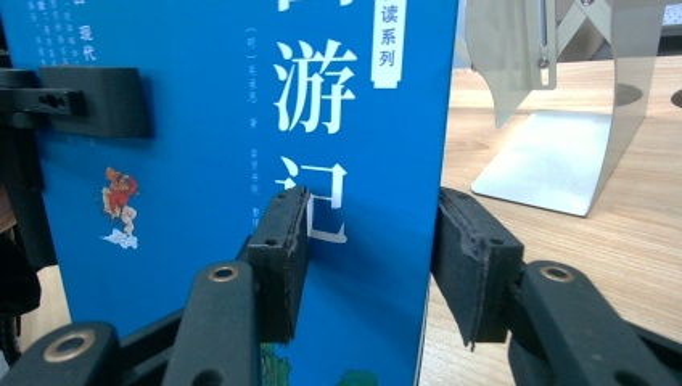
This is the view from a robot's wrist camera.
How far is the blue book at (242, 161) away from pixel (106, 235)?
3.6 inches

Compare the depth of pixel (106, 235) and the blue book at (242, 161). Which is farther?
Pixel (106, 235)

I need the depth offset of pixel (483, 193) relative to pixel (229, 293), please.
8.4 inches

Pixel (235, 283) and pixel (624, 121): which one is nearer to the camera?
Pixel (235, 283)

Which one is less deep in the scene, pixel (143, 296) or pixel (629, 73)?
Pixel (143, 296)

